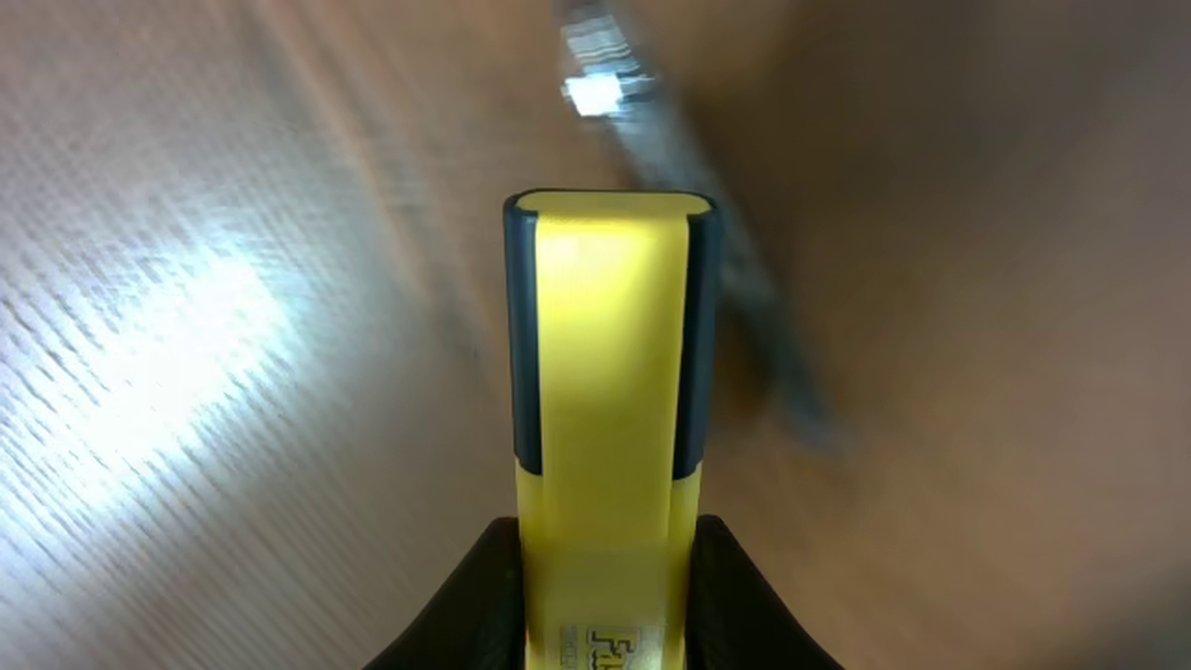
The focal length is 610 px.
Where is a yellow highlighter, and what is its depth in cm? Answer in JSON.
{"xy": [609, 252], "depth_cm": 6.6}
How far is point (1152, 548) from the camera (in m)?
0.242
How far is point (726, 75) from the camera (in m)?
0.161
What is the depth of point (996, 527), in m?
0.223
